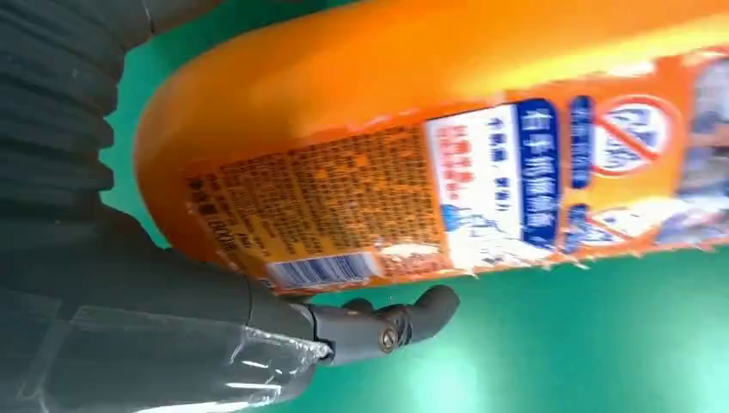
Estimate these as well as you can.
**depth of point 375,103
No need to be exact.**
Around 9 cm.

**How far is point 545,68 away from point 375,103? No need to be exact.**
Around 4 cm.

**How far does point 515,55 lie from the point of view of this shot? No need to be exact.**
Around 8 cm.

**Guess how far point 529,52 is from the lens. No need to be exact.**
Around 8 cm.

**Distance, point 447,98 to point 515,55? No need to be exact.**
Around 2 cm.

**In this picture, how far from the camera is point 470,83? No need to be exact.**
Around 9 cm.

